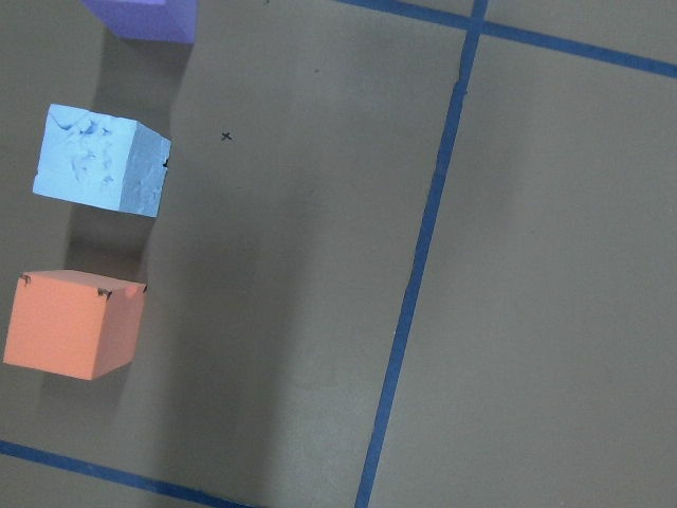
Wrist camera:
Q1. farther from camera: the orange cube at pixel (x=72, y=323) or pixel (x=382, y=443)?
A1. pixel (x=382, y=443)

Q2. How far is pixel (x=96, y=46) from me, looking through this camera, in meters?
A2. 0.373 m

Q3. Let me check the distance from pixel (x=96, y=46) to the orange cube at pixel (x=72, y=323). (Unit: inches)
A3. 8.4 in

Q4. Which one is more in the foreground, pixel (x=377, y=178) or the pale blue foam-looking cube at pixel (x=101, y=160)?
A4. the pale blue foam-looking cube at pixel (x=101, y=160)

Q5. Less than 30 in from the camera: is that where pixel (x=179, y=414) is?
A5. yes

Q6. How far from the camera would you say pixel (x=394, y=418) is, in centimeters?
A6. 37.2 cm

